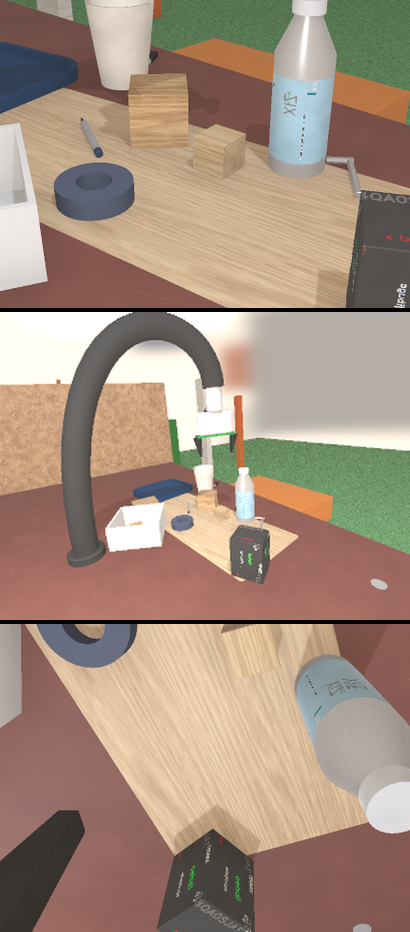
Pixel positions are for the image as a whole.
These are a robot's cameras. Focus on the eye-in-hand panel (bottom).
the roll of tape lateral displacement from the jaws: Left: 13.8 centimeters
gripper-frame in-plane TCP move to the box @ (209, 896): Left: 3.6 centimeters / down: 21.0 centimeters
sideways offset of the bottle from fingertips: Right: 5.8 centimeters
